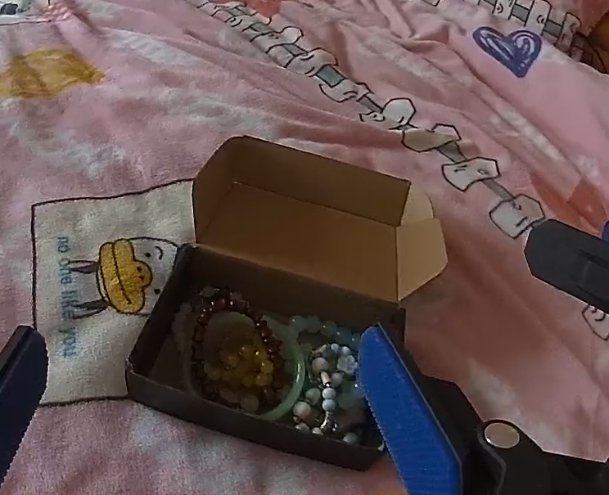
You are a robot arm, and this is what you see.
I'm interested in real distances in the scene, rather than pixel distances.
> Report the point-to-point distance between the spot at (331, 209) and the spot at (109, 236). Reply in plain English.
distance from the spot at (331, 209) to the spot at (109, 236) is roughly 0.176 m
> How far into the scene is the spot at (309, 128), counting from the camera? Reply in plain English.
The spot at (309, 128) appears at a camera distance of 0.467 m.
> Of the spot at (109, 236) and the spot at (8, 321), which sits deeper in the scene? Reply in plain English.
Of the spot at (109, 236) and the spot at (8, 321), the more distant from the viewpoint is the spot at (109, 236).
